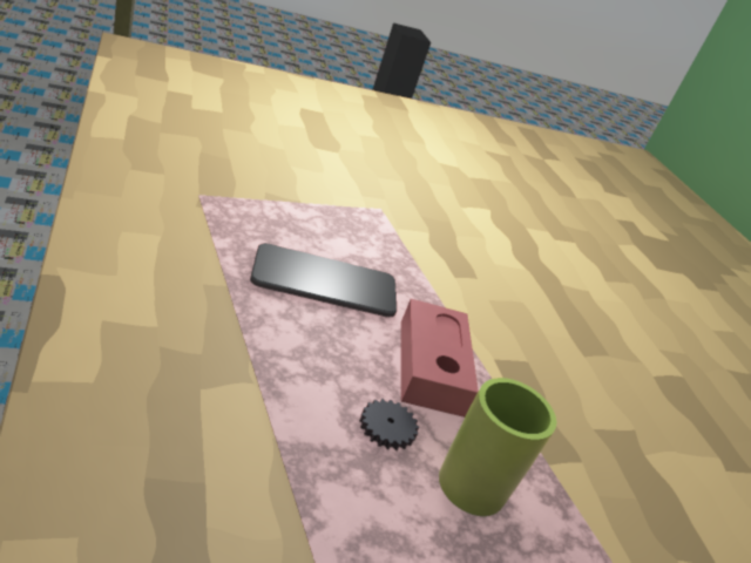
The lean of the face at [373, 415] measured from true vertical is 90 deg.
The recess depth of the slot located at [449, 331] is 4 mm.
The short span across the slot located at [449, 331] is 26 mm.
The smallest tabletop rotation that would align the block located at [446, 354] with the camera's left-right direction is 88 deg.
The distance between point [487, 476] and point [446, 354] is 150 mm.
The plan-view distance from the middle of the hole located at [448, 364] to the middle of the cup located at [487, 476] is 109 mm.
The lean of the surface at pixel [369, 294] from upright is 90 deg.
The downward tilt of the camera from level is 33 deg.
